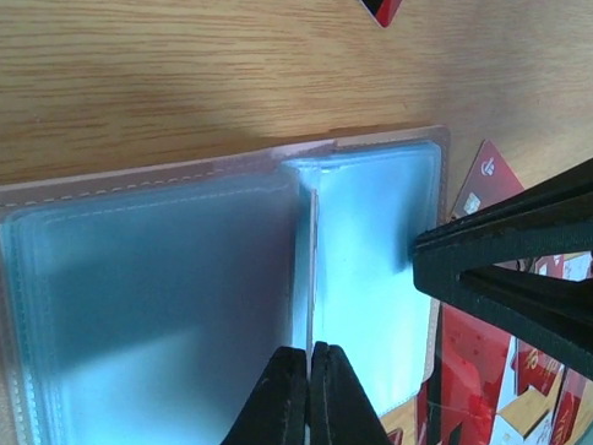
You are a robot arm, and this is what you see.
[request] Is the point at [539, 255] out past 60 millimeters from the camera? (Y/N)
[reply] Y
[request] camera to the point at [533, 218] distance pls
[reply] 13.6 centimeters
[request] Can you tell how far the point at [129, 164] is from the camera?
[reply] 10.2 centimeters
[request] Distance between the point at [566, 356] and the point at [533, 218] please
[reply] 4.3 centimeters
